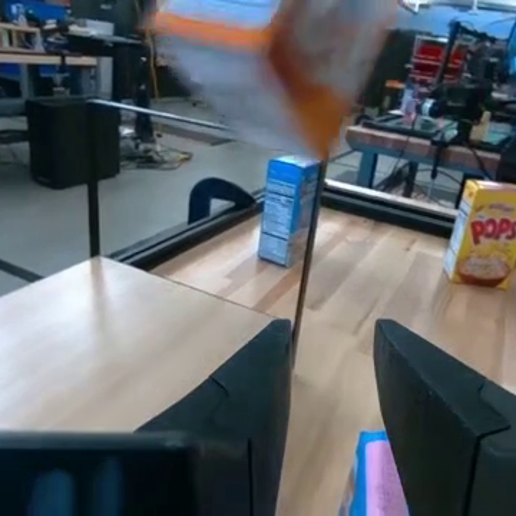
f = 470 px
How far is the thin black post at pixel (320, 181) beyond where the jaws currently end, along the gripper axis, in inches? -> 8.6
